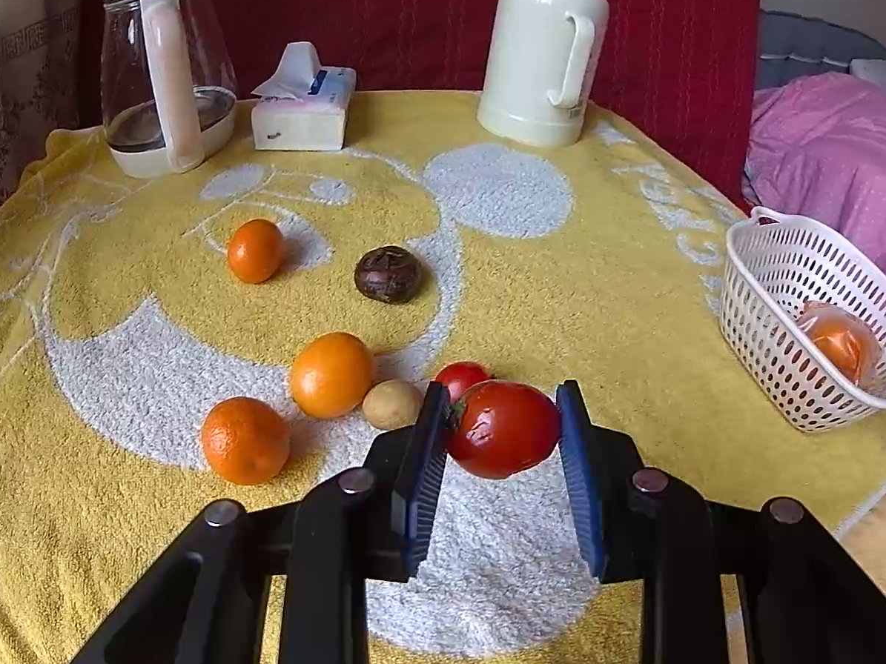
The yellow towel at (126, 362) is placed, relative to the dark brown fruit at (389, 275), to the left in this shot.
The yellow towel at (126, 362) lies, in relation to the red tomato at (508, 425), on the left side of it in the image.
In this shot, the vertical image direction of the dark brown fruit at (389, 275) with respect to the red tomato at (508, 425) is up.
Relative to the red tomato at (508, 425), the yellow towel at (126, 362) in camera depth is farther.
the red tomato at (508, 425) is the destination; in depth from the camera, the dark brown fruit at (389, 275) goes closer
